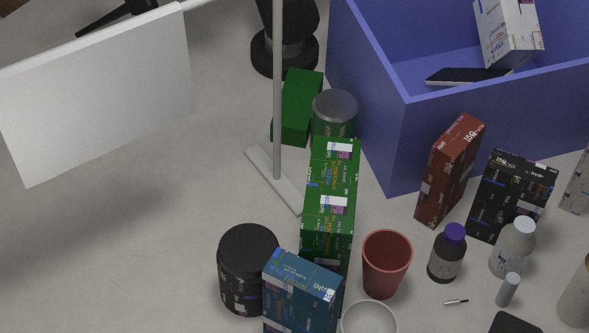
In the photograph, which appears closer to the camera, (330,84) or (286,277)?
(286,277)

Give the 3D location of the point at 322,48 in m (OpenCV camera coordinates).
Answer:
(0.054, -0.227, 1.397)

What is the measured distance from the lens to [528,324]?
102.9 centimetres

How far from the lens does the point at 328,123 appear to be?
3.734ft

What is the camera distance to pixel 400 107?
1.02m

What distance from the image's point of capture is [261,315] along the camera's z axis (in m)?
1.03

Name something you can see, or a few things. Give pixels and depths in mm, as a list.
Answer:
- cylinder [508,289]: 1014 mm
- phone [464,75]: 1284 mm
- box [508,32]: 1183 mm

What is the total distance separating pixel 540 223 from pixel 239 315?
1.626 ft

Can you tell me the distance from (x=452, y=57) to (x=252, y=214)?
0.52 m

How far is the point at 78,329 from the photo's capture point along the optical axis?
101.9 centimetres

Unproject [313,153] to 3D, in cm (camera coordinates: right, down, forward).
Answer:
(2.5, -1.7, 95.0)

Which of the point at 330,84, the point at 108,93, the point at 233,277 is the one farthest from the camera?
the point at 330,84

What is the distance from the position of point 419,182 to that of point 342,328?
0.949 feet

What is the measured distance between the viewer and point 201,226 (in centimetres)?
113.2

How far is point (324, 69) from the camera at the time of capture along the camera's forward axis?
1.36 m

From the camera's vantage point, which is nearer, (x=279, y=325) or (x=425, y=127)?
(x=279, y=325)

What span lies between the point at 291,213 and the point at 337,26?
1.057 feet

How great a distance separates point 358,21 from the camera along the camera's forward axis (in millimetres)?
1109
